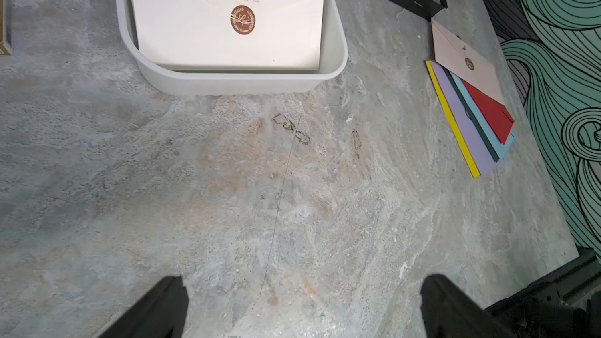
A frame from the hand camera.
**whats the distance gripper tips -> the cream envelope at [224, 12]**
27.8 centimeters

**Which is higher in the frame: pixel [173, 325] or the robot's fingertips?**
the robot's fingertips

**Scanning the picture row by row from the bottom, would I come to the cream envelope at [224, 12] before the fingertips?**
no

